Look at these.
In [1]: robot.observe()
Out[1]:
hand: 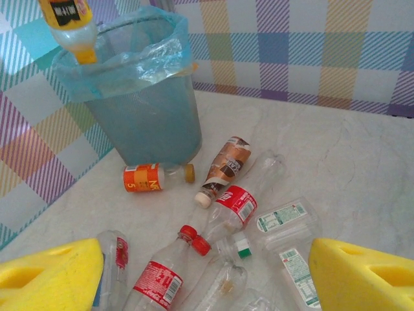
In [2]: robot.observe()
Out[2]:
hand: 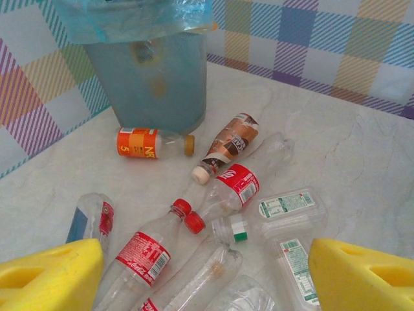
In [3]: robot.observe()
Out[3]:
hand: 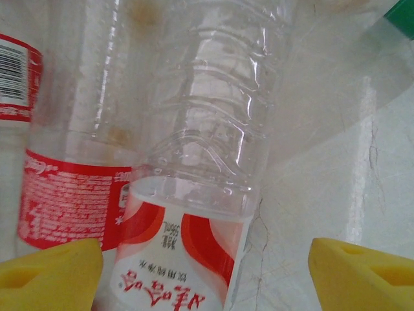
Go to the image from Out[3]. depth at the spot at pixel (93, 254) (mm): 86
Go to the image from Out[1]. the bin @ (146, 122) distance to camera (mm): 481
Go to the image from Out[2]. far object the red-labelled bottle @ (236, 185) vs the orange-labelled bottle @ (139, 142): orange-labelled bottle
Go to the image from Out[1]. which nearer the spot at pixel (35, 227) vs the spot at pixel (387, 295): spot at pixel (387, 295)
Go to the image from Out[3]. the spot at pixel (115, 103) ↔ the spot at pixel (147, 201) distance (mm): 61
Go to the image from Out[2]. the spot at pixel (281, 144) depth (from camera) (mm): 459
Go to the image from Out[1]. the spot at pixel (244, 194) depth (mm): 440
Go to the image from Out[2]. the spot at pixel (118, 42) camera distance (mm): 364
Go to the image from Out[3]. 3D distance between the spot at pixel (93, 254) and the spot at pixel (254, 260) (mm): 106
